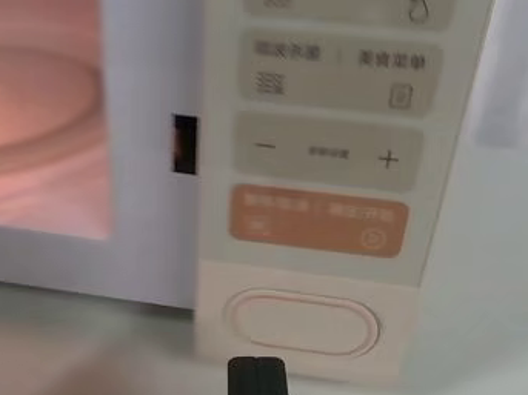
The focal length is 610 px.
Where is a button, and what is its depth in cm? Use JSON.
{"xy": [300, 326], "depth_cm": 22.8}
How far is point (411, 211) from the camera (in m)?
0.198
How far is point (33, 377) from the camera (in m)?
0.250
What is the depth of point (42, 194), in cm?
28.8
